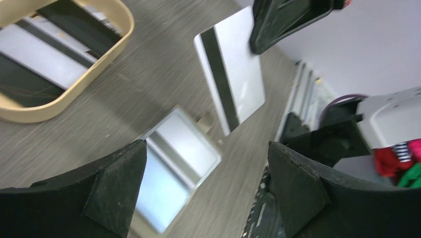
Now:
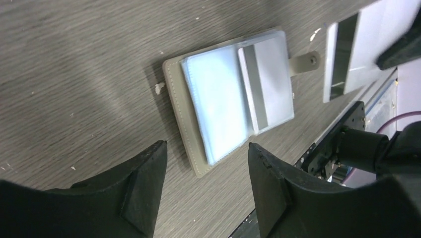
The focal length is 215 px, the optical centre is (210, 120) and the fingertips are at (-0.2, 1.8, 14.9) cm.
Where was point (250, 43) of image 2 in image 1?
[153, 131]
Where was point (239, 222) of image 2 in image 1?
out of view
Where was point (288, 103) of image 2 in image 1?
[208, 152]
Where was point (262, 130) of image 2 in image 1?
[199, 182]
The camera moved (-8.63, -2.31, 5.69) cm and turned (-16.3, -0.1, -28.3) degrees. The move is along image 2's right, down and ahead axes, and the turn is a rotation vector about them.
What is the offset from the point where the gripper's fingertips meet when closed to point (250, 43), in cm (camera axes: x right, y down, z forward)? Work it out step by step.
Same point in image 1: (153, 131)
Lens distortion: small
With the camera's turn undone = (153, 131) rotated by (16.3, 0.1, 28.3) degrees = (168, 41)
Parallax in x = 168 − 250 = -82 px
Pixels from centre = 168 − 210 = -42 px
Depth = (focal length × move right − pixels from centre × move ahead) ÷ parallax = (215 × (-8.63) − (-42) × 5.69) ÷ (-82) = (-1855.45 − (-238.98)) ÷ (-82) = -1616.47 ÷ (-82) = 19.7 cm
Right of the camera = (x − centre x) × depth ÷ focal length = (250 − 210) × 19.7 ÷ 215 = 3.7 cm
Down from the camera = (y − centre y) × depth ÷ focal length = (43 − 120) × 19.7 ÷ 215 = -7.1 cm
Offset = (right, down, depth) − fingertips = (3.7, -7.1, 19.7) − (-0.2, 1.8, 14.9) = (3.9, -8.9, 4.8) cm
Between the fingers? no
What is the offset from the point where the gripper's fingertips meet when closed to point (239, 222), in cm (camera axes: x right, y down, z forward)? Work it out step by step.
Same point in image 1: out of view, so can't triangulate
Depth ≈ 25.7 cm
Right of the camera = (x − centre x) × depth ÷ focal length = (239 − 210) × 25.7 ÷ 215 = 3.5 cm
Down from the camera = (y − centre y) × depth ÷ focal length = (222 − 120) × 25.7 ÷ 215 = 12.2 cm
Offset = (right, down, depth) − fingertips = (3.5, 12.2, 25.7) − (-0.2, 1.8, 14.9) = (3.7, 10.4, 10.8) cm
Between the fingers? no
